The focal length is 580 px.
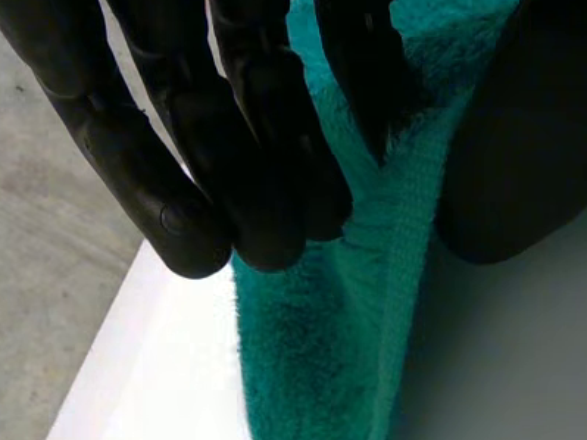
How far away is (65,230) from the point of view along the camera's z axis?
0.52 m

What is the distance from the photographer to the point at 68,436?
1.316 ft

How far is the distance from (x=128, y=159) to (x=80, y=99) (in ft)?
0.05

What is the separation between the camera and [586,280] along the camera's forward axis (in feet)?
0.33

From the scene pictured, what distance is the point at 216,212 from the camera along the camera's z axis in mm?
120

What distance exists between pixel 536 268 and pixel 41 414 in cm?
46.0

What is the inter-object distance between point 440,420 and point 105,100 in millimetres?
92

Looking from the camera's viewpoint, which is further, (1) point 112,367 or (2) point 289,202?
(1) point 112,367

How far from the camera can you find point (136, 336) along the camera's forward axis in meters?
0.39

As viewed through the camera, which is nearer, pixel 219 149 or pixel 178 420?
pixel 219 149

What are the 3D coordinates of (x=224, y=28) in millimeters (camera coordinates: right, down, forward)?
(-15, -42, 133)

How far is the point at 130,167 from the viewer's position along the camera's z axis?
0.12 m

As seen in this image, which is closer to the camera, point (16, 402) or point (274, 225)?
point (274, 225)

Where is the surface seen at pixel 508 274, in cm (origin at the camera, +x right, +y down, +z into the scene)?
(4.5, 1.1, 11.8)

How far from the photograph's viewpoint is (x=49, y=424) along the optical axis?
468 millimetres

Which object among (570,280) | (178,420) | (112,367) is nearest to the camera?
(570,280)

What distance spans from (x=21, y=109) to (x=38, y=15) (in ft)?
1.54

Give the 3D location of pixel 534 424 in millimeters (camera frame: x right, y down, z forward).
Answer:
(41, 35, 93)

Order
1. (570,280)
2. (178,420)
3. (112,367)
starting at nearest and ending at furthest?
(570,280) < (178,420) < (112,367)

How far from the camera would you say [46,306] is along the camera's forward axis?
1.613 feet

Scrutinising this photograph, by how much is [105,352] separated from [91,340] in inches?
2.74

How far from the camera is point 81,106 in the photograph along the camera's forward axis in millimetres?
119

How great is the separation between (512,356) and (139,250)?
1.549ft
